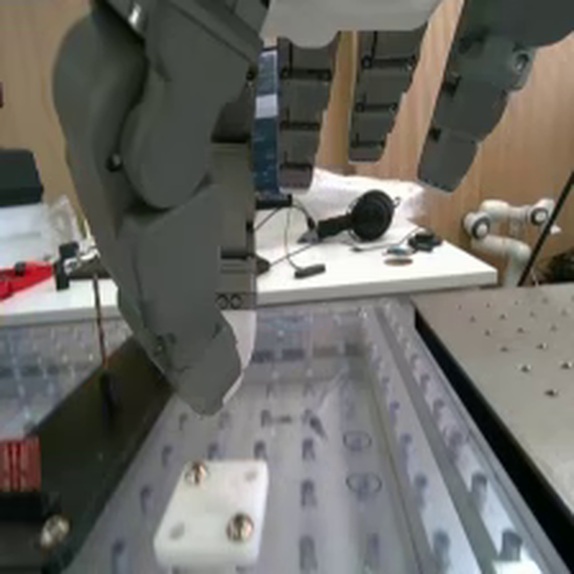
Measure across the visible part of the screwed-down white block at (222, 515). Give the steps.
Physical size ≈ 3.9 cm
Edge pixels: (165, 515), (265, 515)
Apparent size = 265 - 165 = 100 px
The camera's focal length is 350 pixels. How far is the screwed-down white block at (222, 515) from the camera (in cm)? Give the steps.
Depth = focal length * physical size / apparent size = 350 * 3.9 / 100 = 13.7 cm
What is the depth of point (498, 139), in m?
2.293
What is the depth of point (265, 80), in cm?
90.2
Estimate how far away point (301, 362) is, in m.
0.252
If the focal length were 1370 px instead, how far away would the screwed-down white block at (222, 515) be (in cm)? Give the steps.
Depth = focal length * physical size / apparent size = 1370 * 3.9 / 100 = 53.4 cm
